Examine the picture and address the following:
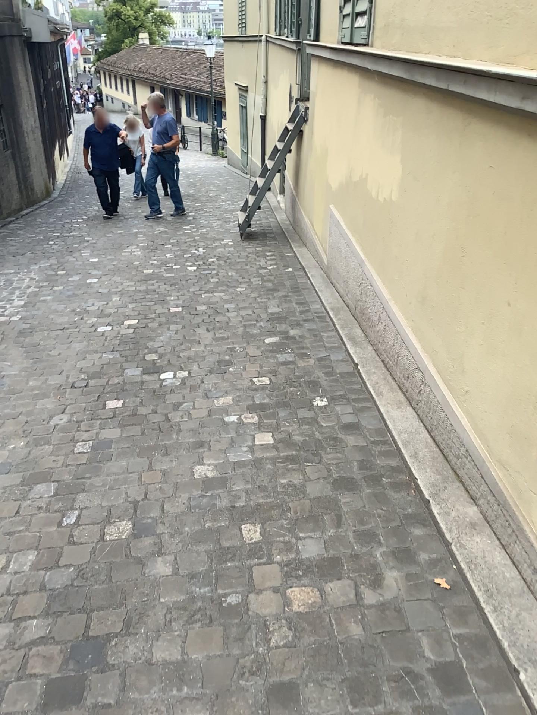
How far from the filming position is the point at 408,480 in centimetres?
224

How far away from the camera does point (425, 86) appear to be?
2.43m

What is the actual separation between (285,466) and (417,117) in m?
1.61

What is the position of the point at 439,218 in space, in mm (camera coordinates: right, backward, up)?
(685, -2369, 526)

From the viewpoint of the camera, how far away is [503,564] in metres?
1.75

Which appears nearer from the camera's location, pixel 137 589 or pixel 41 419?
pixel 137 589

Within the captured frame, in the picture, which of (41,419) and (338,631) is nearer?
(338,631)

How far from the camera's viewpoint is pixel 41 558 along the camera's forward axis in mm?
1955

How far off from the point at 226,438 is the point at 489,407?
116cm

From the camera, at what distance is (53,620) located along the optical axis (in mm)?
1712

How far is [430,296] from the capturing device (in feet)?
8.18

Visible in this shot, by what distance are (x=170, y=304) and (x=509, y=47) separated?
3215mm

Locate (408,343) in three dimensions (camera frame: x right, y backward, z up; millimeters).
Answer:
(665, -2801, 29)

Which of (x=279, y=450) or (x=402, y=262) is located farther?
(x=402, y=262)

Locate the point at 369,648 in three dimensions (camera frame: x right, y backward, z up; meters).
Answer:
(0.27, -1.57, -0.79)

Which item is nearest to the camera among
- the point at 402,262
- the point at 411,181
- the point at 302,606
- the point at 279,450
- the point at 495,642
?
the point at 495,642

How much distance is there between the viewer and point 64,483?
2369 millimetres

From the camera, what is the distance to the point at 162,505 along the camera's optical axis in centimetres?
220

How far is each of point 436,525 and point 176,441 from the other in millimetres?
1181

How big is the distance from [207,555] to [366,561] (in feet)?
1.68

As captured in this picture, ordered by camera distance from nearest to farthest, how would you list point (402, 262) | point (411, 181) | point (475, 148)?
point (475, 148), point (411, 181), point (402, 262)

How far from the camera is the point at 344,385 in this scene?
3.10 metres

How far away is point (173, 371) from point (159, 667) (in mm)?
1965
